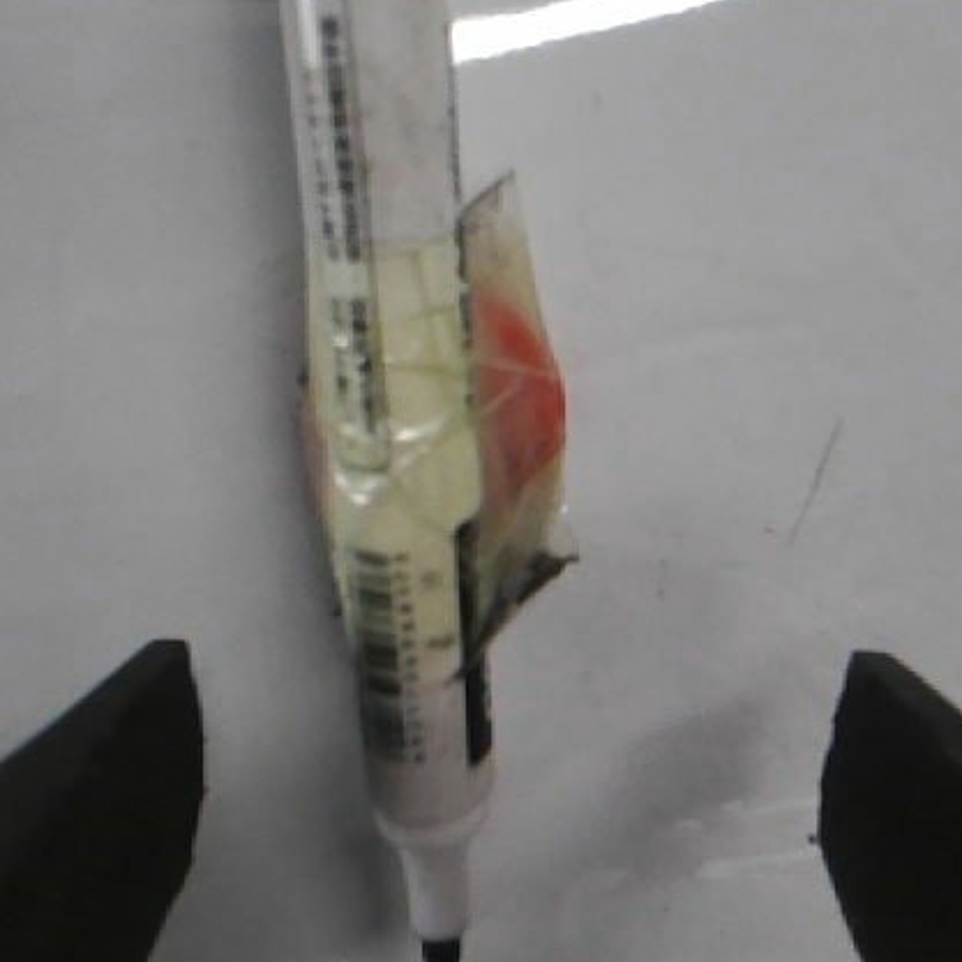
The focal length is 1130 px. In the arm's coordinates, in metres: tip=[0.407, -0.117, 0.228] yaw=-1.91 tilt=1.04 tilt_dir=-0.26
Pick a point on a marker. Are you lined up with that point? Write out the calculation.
Marker: pixel (381, 474)
Where the gripper would land, going straight down: (550, 886)
Gap right in the picture ≈ -0.011 m
Gap up in the picture ≈ 0.016 m
Picture right, in the arm's axes = (cos(yaw), sin(yaw)) = (cos(-1.91), sin(-1.91)) = (-0.333, -0.943)
Picture up, in the arm's axes = (-sin(yaw), cos(yaw)) = (0.943, -0.333)
Move = gap right × picture right + gap up × picture up = -0.011 × (-0.333, -0.943) + 0.016 × (0.943, -0.333) = (0.019, 0.005) m
Target = tip + move = (0.407, -0.117) + (0.019, 0.005) = (0.426, -0.112) m
Length of the move = √(0.019² + 0.005²) = 0.01965 m
Lined up (within 0.02 m)? 0.01965 < 0.02, so yes
